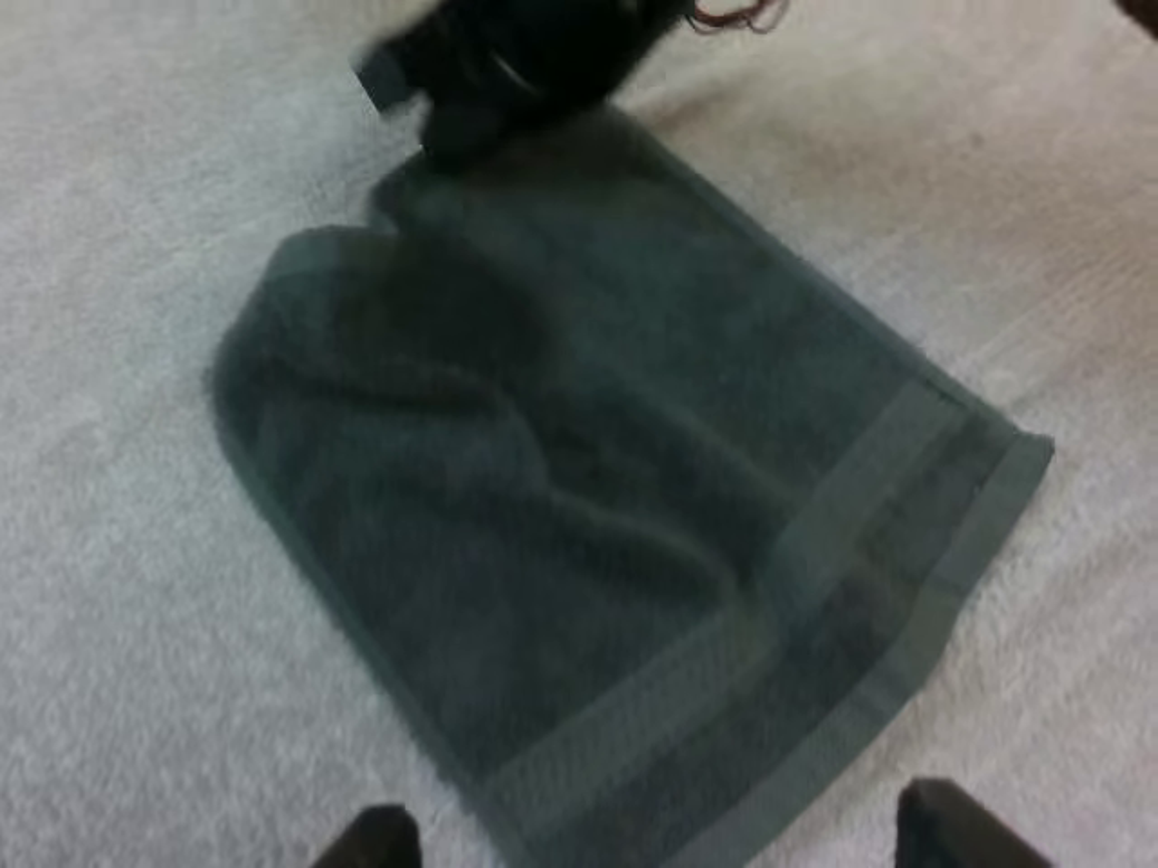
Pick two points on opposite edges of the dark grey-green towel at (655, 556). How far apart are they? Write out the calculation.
Actual span ~ 27.2 cm
Edge pixels: (271, 263), (880, 729)
Span in the image = sqrt((880 - 271)**2 + (729 - 263)**2) = 767 px
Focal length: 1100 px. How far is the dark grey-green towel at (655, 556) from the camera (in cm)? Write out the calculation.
Distance = focal length * actual span / span in the image = 1100 * 27.2 / 767 = 39.0 cm
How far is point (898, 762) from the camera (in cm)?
38.1
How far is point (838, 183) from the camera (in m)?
0.48
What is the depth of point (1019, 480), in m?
0.44
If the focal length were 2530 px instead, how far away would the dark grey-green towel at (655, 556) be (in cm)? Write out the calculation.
Distance = focal length * actual span / span in the image = 2530 * 27.2 / 767 = 89.7 cm
